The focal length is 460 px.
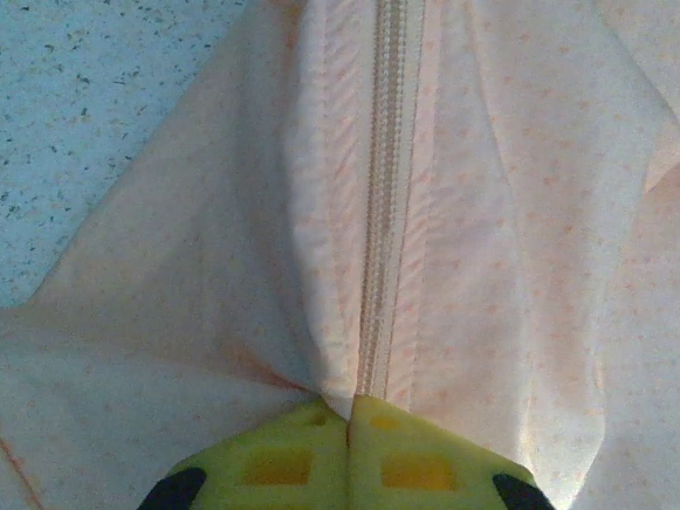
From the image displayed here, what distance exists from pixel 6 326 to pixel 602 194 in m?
0.21

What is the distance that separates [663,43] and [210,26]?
0.596ft

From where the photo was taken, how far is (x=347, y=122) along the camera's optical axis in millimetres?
104

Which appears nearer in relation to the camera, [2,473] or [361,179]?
[361,179]

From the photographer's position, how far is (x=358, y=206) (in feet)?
0.33

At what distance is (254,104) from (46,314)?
0.10 m

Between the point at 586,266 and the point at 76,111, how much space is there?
198mm

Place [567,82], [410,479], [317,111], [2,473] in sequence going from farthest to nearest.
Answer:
[567,82], [2,473], [317,111], [410,479]

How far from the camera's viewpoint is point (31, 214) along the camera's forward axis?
164mm

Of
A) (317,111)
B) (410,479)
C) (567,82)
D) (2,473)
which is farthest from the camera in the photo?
(567,82)

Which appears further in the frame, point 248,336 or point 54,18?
point 54,18

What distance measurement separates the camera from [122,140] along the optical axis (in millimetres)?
172

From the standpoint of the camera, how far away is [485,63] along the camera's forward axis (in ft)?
0.51

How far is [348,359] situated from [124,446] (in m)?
0.09

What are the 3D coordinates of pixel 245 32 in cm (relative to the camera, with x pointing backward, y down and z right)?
(-17.1, -8.4, -3.6)

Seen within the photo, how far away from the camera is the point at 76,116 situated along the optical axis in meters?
0.17

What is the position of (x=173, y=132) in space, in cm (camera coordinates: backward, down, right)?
(-16.6, -4.5, -6.1)

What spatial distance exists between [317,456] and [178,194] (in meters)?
0.12

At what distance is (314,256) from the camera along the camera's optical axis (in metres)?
0.10

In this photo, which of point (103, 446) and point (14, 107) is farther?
point (14, 107)

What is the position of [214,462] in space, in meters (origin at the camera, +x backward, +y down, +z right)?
(-0.067, 0.031, -0.018)

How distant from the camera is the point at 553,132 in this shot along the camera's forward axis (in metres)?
0.16

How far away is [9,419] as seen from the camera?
0.445 ft
